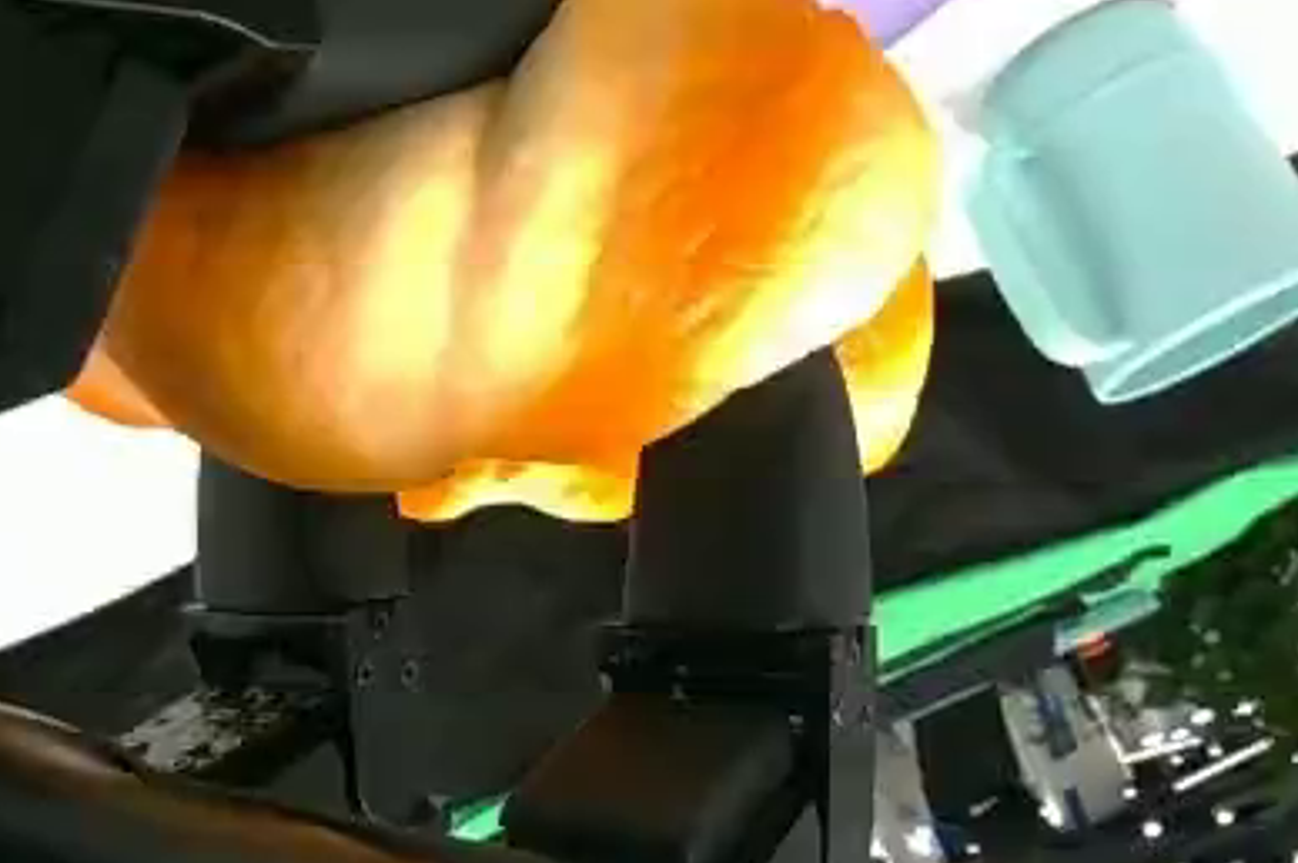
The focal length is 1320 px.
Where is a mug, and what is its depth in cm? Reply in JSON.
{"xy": [1139, 185], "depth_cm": 35.4}
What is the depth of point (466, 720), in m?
0.798
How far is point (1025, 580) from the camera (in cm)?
95.0
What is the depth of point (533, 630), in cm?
80.7
